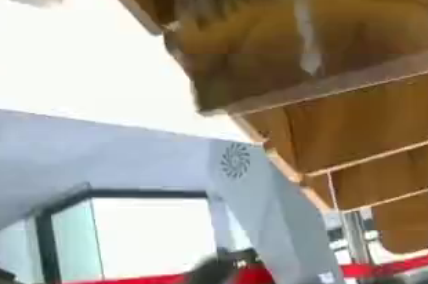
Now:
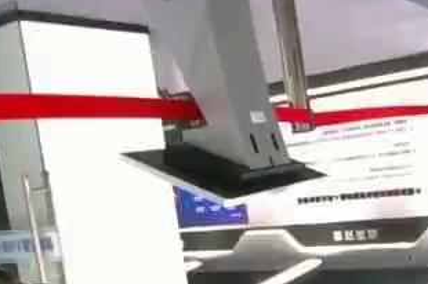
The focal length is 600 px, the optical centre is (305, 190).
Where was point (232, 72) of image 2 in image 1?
[300, 238]
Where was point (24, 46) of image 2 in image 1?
[94, 219]
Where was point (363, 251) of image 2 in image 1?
out of view
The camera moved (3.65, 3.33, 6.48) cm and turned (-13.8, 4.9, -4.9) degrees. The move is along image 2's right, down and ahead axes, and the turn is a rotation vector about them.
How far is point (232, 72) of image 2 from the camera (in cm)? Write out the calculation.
Same point in image 1: (300, 238)
Lens distortion: small
Without the rotation = (300, 238) rotated by (13.8, -4.9, 4.9) degrees = (250, 90)
Shift in x = 250 − 232 = 18 px
Pixels from centre = 250 − 305 = -55 px
Depth = (focal length × move right − pixels from centre × move ahead) / shift = (600 × 3.65 − (-55) × 6.48) / 18 = (2190 − (-356.4)) / 18 = 2546.4 / 18 = 141.5 cm
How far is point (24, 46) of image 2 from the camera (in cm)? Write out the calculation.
Same point in image 1: (94, 219)
Lens distortion: small
Without the rotation = (94, 219) rotated by (13.8, -4.9, 4.9) degrees = (33, 50)
Shift in x = 33 − 24 = 9 px, too small to triangulate
Depth by eye ≈ 320.7 cm
